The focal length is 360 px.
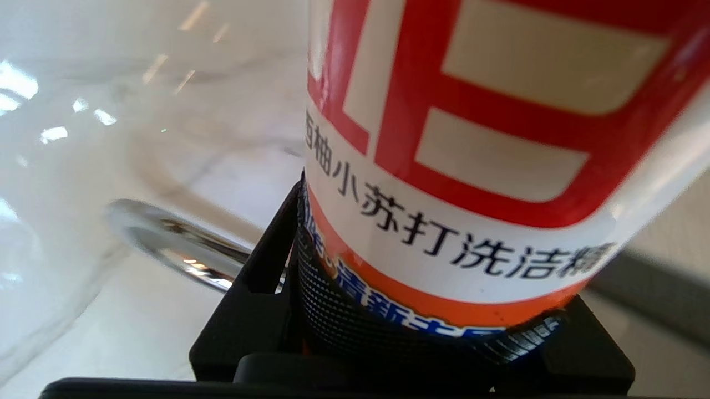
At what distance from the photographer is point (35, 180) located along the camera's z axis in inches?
14.23

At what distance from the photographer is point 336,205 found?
0.203 ft

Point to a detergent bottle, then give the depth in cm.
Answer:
[477,165], 4.8 cm

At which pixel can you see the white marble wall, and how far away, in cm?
(110,110), 37.8 cm

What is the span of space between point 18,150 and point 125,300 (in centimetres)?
20.6

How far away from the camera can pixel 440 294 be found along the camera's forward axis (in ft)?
0.200

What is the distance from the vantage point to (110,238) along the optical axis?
1.374ft

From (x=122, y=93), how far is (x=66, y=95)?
48mm

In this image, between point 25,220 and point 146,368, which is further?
point 146,368

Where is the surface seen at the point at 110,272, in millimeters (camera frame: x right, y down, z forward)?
(-296, 82, 430)

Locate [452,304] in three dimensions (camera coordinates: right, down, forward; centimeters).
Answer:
(1.6, 1.7, 6.2)

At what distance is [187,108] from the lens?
1.378 ft

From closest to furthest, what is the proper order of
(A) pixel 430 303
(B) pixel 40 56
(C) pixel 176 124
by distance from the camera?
(A) pixel 430 303 < (B) pixel 40 56 < (C) pixel 176 124

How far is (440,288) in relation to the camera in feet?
0.197

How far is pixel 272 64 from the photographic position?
0.457 m

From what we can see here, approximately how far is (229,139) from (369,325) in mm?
438

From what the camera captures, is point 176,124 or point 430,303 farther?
point 176,124

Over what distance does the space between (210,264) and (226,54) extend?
27.5 cm

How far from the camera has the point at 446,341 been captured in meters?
0.069
